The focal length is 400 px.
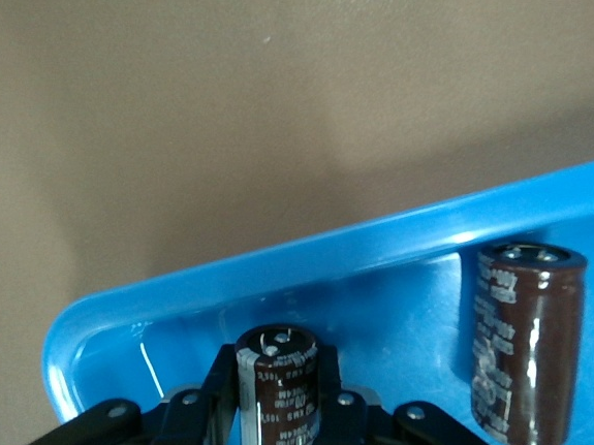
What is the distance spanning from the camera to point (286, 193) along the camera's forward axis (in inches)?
5.84

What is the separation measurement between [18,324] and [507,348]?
20.4 cm

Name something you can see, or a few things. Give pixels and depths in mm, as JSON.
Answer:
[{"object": "spare capacitor", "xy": [528, 341], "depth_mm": 119}, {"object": "upright electrolytic capacitor", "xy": [275, 393], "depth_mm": 129}]

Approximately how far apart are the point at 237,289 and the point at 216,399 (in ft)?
0.115

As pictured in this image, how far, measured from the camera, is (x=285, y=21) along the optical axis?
0.445ft

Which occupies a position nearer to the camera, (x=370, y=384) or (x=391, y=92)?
(x=391, y=92)

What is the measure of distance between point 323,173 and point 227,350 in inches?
3.08

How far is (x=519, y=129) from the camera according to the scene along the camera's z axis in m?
0.130

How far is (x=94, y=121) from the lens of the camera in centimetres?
15.5

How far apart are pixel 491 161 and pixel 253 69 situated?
0.287 feet

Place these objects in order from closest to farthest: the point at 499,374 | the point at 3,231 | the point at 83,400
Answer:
the point at 499,374 < the point at 83,400 < the point at 3,231

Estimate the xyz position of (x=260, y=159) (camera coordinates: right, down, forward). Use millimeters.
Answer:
(-13, -23, 147)

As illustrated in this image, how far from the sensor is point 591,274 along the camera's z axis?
0.135m

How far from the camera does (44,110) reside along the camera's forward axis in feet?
0.518

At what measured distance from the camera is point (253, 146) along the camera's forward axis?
0.147m

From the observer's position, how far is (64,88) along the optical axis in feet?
0.507

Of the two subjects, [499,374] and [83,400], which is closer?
[499,374]

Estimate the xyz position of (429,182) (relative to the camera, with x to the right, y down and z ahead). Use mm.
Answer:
(46, -14, 139)
